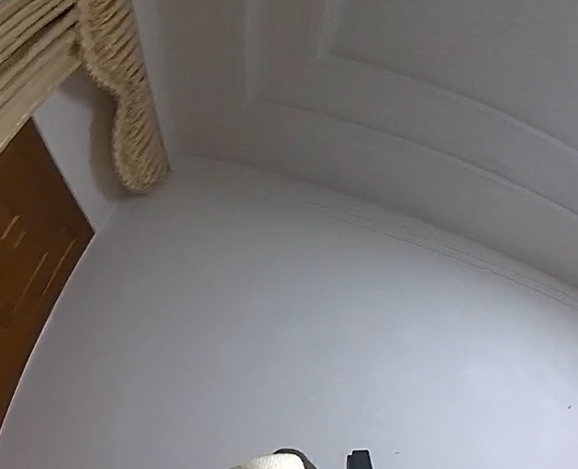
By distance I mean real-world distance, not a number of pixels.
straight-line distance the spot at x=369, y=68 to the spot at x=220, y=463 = 1.8m
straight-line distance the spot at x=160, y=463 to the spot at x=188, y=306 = 0.7m
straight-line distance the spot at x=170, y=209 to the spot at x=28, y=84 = 1.1m
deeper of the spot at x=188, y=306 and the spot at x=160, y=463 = the spot at x=188, y=306
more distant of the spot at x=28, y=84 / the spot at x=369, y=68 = the spot at x=369, y=68
